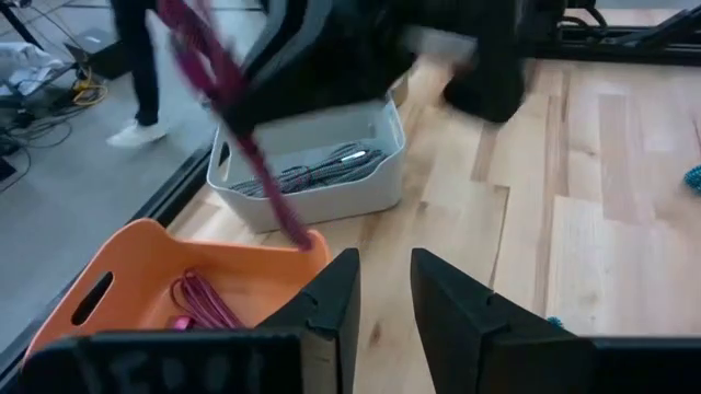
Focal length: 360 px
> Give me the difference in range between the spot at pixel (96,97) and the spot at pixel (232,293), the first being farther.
230 cm
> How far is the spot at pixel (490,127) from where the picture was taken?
45 cm
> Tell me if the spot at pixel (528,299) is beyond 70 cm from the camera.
no
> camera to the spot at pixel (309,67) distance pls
16 cm
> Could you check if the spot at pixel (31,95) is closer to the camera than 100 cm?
no
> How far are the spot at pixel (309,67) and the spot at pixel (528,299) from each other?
26 cm
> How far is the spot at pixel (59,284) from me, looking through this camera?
148 cm
